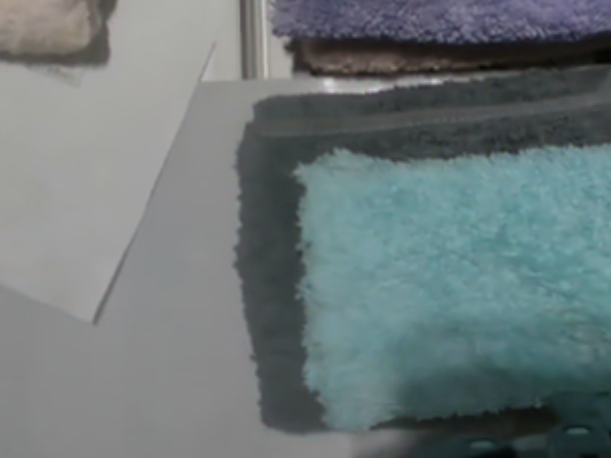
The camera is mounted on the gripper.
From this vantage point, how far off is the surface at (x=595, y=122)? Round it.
Depth: 0.29 metres.
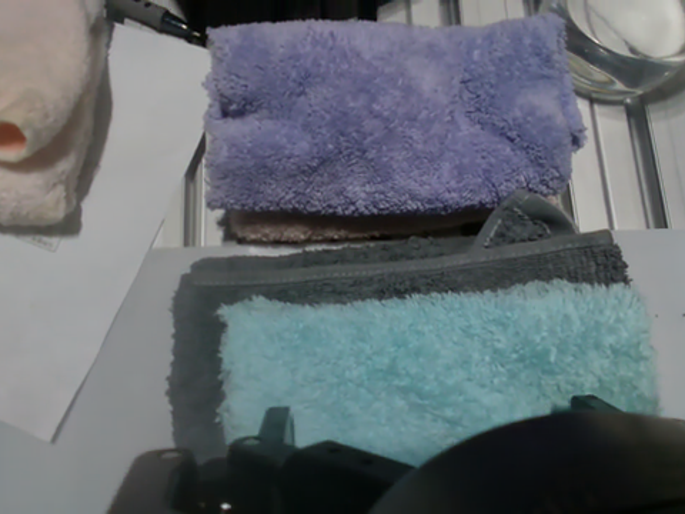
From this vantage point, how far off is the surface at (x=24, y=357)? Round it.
Depth: 0.30 metres.
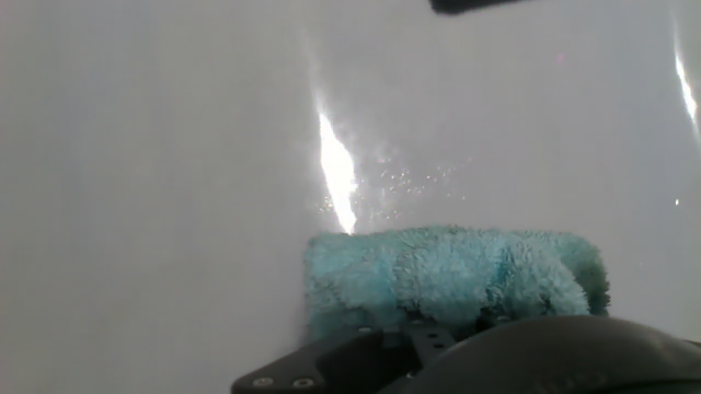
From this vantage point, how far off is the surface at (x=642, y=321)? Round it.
Depth: 0.24 metres.
